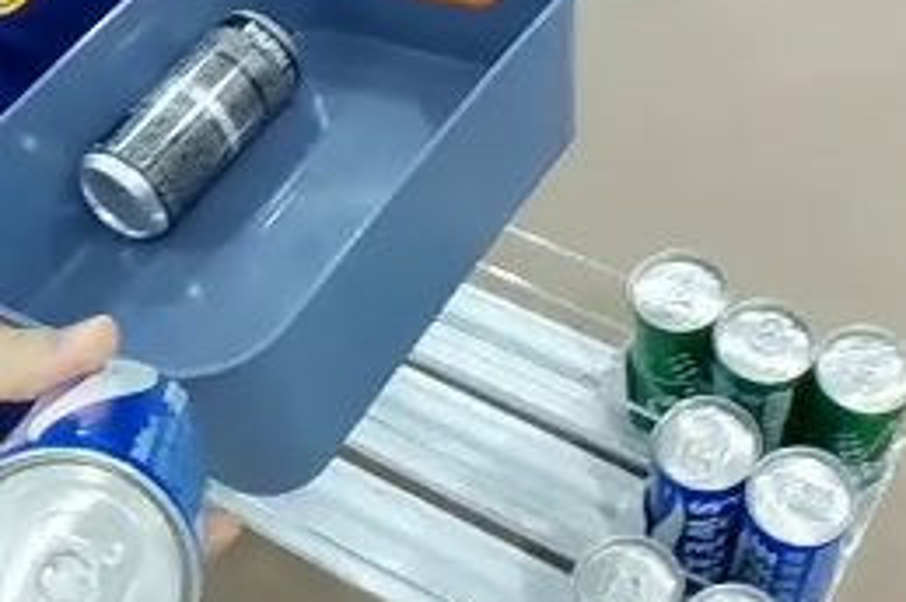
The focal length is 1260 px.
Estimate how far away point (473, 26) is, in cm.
59.5
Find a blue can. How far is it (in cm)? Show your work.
Pixel: (708, 446)
Endpoints: (653, 474), (741, 497)
Span in the image = √((741 − 653)² + (497 − 474)²) = 91 px
True span ≈ 4.3 cm
Depth = focal length × true span ÷ span in the image = 1260 × 4.3 ÷ 91 = 59.5 cm
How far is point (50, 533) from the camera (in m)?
0.273
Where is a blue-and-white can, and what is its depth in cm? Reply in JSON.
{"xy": [68, 558], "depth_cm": 27.4}
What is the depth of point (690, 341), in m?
0.630
